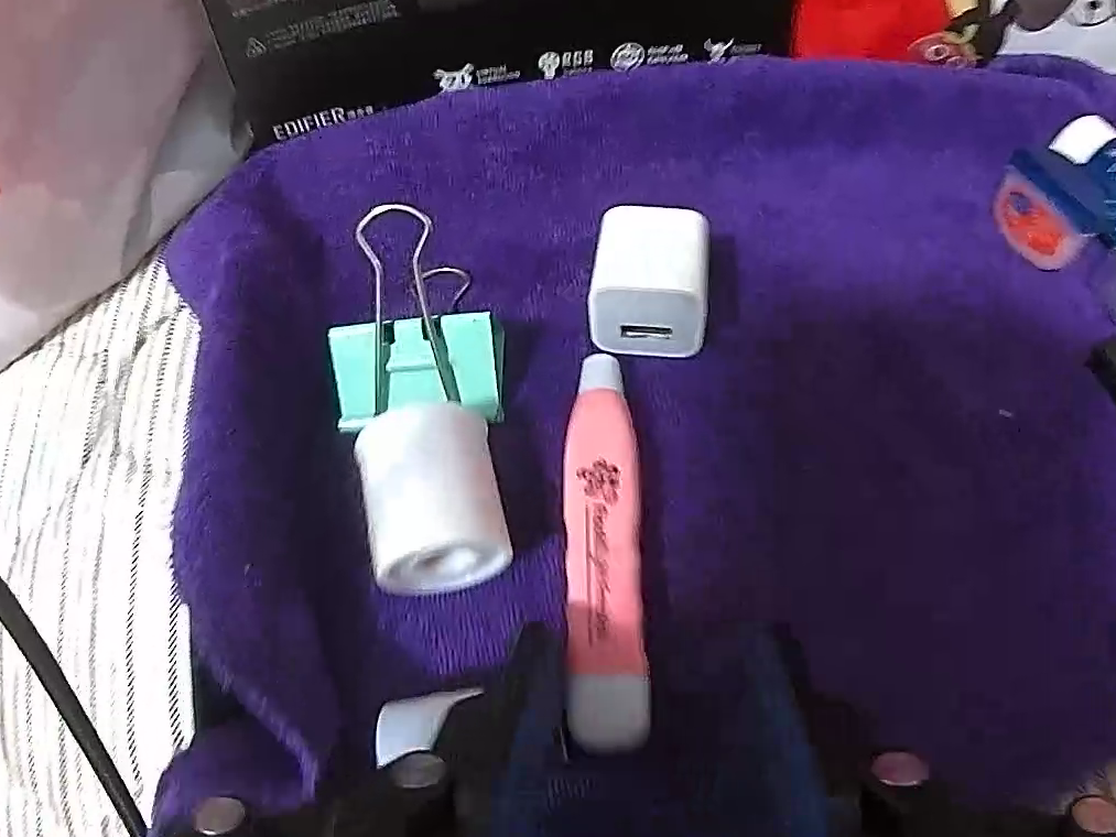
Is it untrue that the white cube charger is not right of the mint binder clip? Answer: yes
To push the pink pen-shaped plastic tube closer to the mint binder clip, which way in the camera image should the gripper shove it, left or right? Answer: left
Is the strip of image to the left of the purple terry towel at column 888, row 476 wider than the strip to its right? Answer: yes
